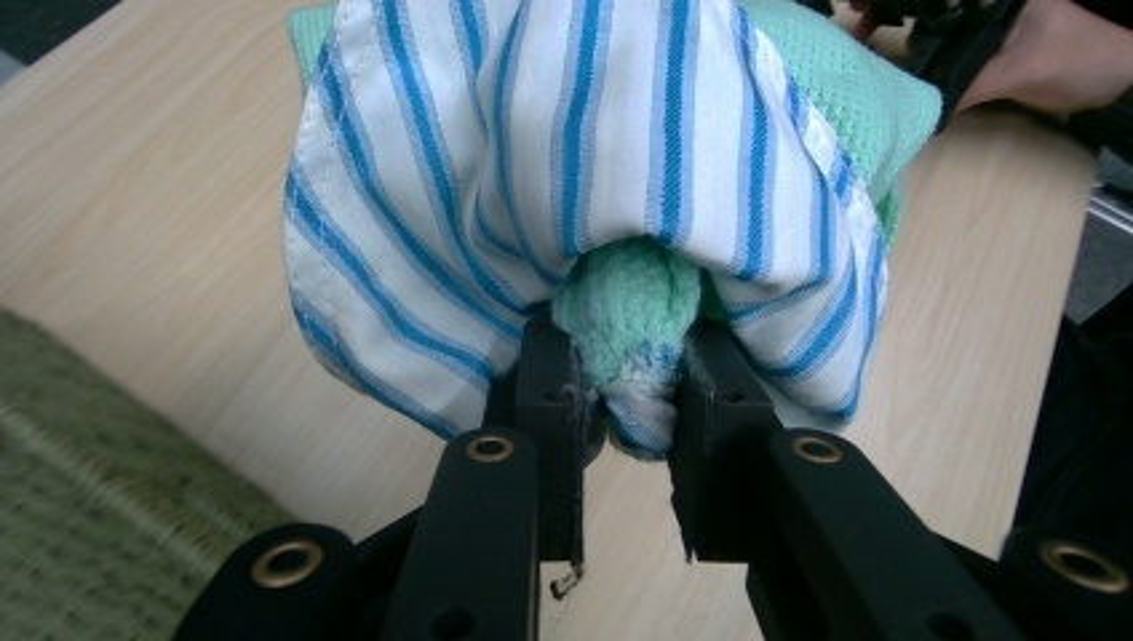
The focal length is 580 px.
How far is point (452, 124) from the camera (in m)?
0.090
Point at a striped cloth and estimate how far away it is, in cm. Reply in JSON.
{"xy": [530, 129], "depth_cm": 7.8}
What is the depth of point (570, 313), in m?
0.093
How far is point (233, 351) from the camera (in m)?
0.287
